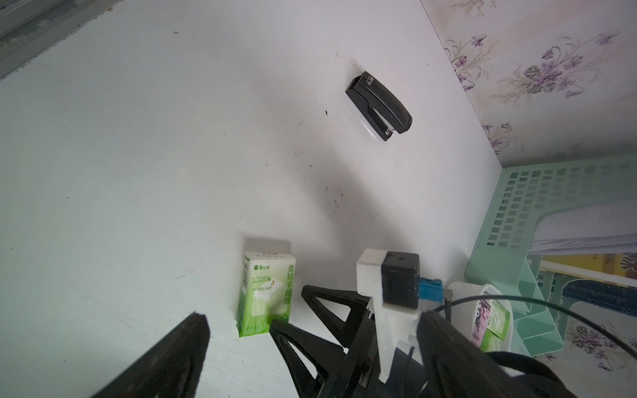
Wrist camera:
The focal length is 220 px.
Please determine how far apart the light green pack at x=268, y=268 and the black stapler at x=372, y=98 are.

Just about 10.0 inches.

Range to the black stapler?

12.5 inches, roughly.

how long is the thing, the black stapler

Best guess, 4.0 inches.

